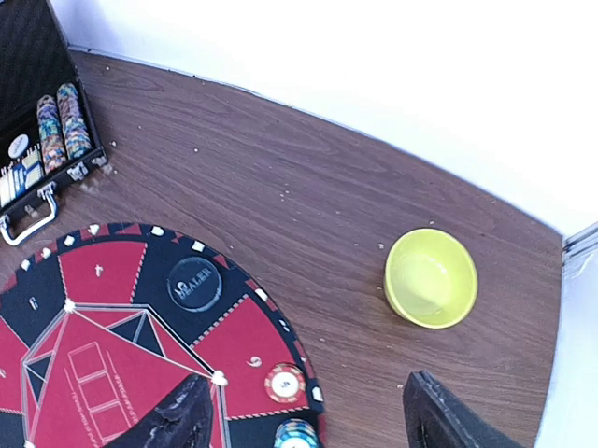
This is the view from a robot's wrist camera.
[request] What's the distance between pixel (x=259, y=399) and pixel (x=30, y=270)?
Options: 13.6 inches | 28.2 inches
[reply] 13.6 inches
[request] Range to pixel (x=30, y=270)?
Options: 23.4 inches | 12.5 inches
[reply] 12.5 inches
[request] Tell which is farther away: pixel (x=533, y=192) or pixel (x=75, y=385).
Options: pixel (x=75, y=385) | pixel (x=533, y=192)
[reply] pixel (x=533, y=192)
[request] Is pixel (x=530, y=327) located more distant from the camera compared to pixel (x=259, y=399)?
Options: No | Yes
[reply] Yes
[request] Quick one: depth of pixel (x=380, y=249)?
Options: 9.3 inches | 5.7 inches | 15.2 inches
[reply] 15.2 inches
